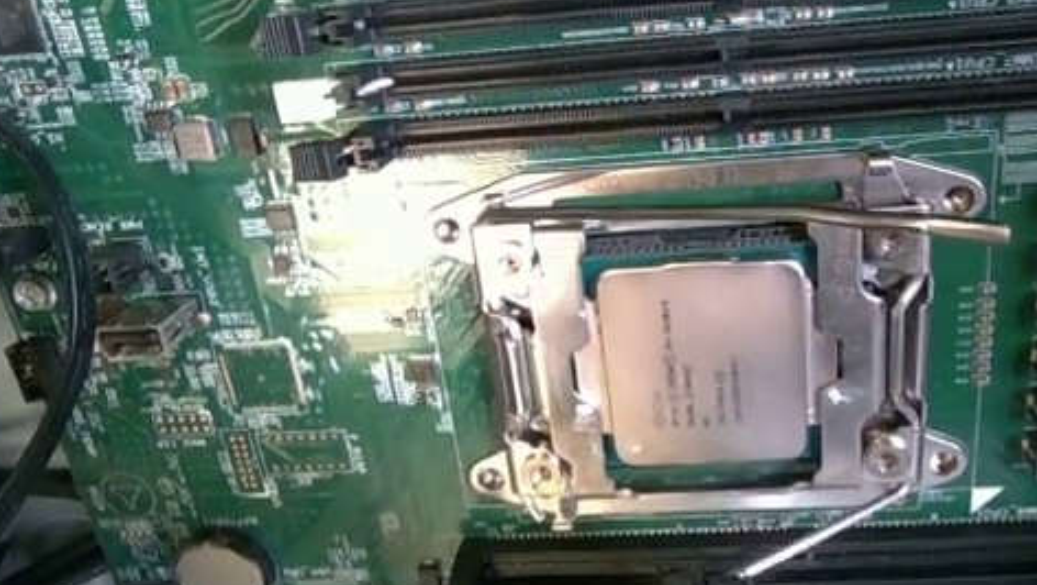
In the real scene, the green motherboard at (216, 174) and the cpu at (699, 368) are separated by 100 mm, point to point.
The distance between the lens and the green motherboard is 165 mm.
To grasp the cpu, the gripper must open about 40 mm.
